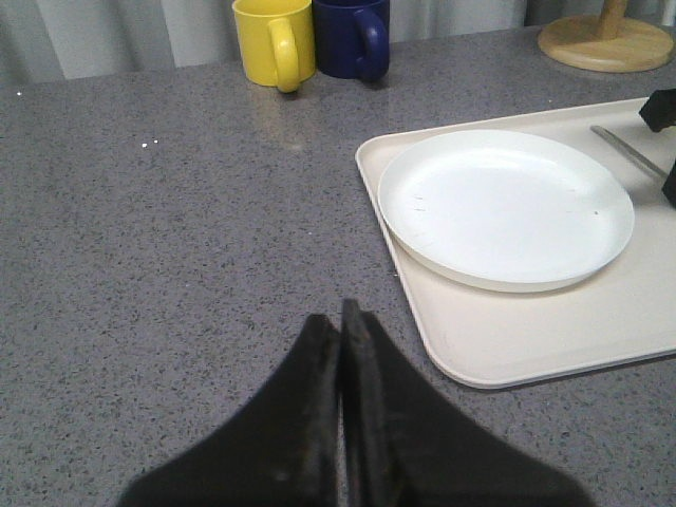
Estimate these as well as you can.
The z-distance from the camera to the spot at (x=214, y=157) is 19.3in.
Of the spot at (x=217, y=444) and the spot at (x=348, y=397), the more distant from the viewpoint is the spot at (x=348, y=397).
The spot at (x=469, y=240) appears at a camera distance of 15.0in.
